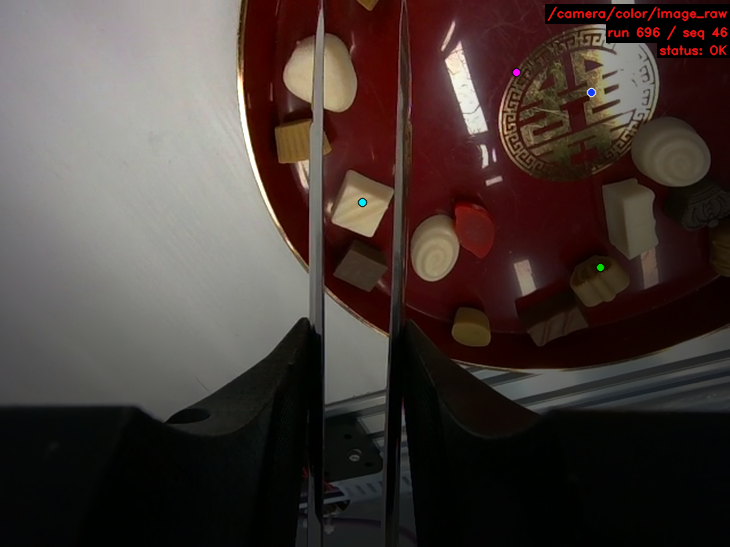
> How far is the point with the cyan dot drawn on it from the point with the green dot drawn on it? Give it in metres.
0.132 m
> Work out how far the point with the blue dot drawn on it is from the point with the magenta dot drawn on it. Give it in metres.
0.036 m
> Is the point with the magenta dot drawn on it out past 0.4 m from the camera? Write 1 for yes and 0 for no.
0
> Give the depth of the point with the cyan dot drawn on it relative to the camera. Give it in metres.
0.223 m
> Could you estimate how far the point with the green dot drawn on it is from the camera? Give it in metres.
0.238 m
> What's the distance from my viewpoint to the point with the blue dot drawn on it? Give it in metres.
0.201 m
